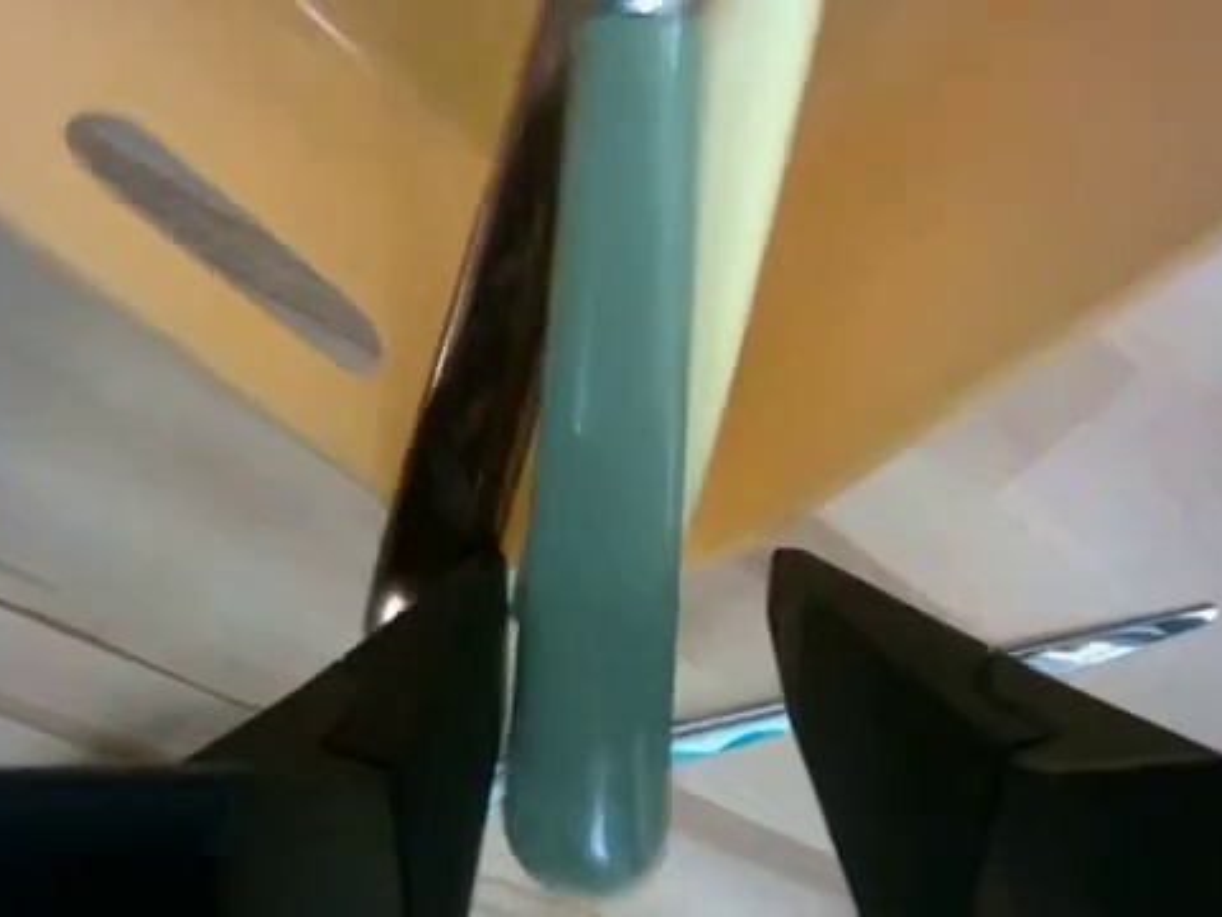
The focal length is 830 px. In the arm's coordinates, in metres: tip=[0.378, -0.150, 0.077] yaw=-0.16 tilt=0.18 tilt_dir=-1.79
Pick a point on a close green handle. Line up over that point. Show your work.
Close green handle: pixel (594, 459)
Where the gripper would land: (656, 592)
Error right in the image ~ -0.008 m
Error up in the image ~ 0.027 m
Image right, in the arm's axes = (cos(yaw), sin(yaw)) = (cos(-0.16), sin(-0.16)) = (0.987, -0.159)
Image up, in the arm's axes = (-sin(yaw), cos(yaw)) = (0.159, 0.987)
Move = error right * image right + error up * image up = -0.008 * (0.987, -0.159) + 0.027 * (0.159, 0.987) = (-0.004, 0.028) m
New position = tip + move = (0.378, -0.150) + (-0.004, 0.028) = (0.374, -0.122) m
Distance to move = sqrt((-0.004)**2 + 0.028**2) = 0.028 m
Already lined up (within 0.02 m)? 0.028 >= 0.02, so no
